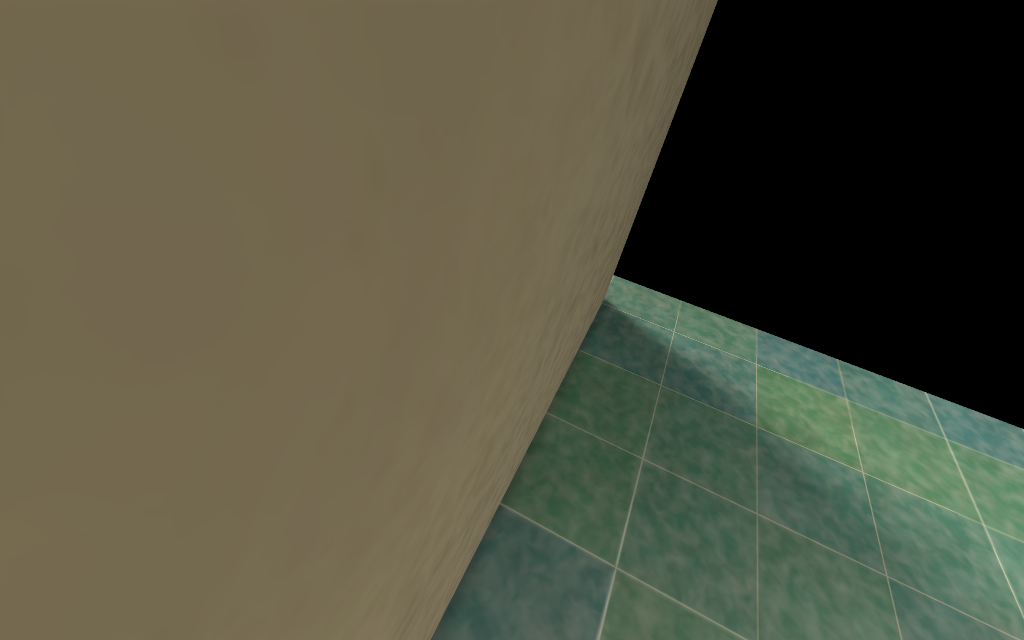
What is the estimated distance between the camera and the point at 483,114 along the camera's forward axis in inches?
7.08

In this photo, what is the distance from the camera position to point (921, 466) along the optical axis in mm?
1298

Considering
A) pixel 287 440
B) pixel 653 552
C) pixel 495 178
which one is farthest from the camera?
pixel 653 552

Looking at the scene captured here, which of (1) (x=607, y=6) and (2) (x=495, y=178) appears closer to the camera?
(2) (x=495, y=178)

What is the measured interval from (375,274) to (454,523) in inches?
18.52

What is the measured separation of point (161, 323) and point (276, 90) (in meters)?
0.058

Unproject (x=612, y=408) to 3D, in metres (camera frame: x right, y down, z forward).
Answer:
(0.324, 0.285, 1.294)

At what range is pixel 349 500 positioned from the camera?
210mm

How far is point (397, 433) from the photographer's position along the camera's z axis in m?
0.234

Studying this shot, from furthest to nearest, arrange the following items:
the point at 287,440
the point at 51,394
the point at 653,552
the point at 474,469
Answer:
the point at 653,552 > the point at 474,469 > the point at 287,440 > the point at 51,394

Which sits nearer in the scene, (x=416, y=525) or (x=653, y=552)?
(x=416, y=525)

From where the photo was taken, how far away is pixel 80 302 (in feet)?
0.242

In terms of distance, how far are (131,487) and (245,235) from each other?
67mm

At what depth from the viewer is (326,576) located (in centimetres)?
22.1

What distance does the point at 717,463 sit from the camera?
1.198m

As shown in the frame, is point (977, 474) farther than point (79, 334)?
Yes

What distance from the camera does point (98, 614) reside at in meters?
0.102

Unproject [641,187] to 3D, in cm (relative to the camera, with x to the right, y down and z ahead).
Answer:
(38.3, -39.2, 118.8)

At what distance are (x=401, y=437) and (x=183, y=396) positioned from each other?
152 mm

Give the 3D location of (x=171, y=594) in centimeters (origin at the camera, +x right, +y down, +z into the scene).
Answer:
(-10.4, 8.4, 12.2)

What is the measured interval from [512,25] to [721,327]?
5.794 feet

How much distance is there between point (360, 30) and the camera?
4.13 inches

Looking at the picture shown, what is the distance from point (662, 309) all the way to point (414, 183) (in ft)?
5.637
